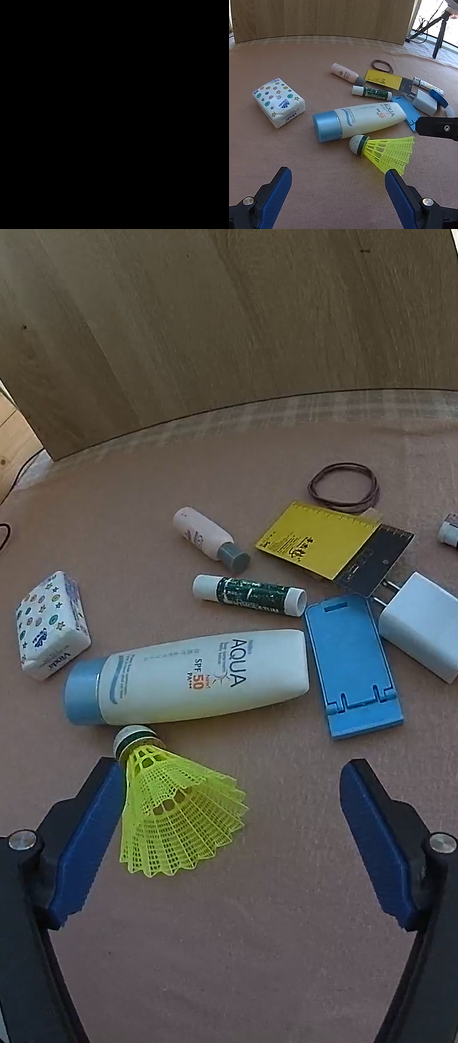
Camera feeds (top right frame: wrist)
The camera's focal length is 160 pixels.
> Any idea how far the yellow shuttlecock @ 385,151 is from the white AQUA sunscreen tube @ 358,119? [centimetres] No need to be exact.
6 cm.
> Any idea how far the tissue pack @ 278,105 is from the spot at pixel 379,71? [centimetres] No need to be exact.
23 cm.
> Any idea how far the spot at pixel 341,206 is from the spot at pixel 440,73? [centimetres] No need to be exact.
44 cm.
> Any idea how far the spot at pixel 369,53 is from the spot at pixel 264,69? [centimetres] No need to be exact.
25 cm.
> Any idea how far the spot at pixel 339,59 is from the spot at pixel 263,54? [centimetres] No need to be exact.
19 cm.
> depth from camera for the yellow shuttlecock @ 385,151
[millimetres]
175 mm.
